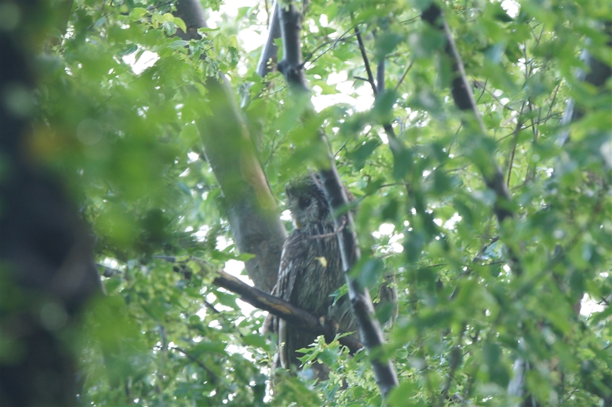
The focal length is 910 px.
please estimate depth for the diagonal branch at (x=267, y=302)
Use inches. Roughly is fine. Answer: 91 inches
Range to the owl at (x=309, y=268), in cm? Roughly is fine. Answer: 281 centimeters
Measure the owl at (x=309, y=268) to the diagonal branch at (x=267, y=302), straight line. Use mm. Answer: 512 millimeters
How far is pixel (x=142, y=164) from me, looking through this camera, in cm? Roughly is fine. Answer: 125 centimeters
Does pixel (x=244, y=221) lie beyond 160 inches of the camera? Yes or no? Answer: no
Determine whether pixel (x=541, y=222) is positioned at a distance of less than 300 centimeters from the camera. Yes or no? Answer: yes
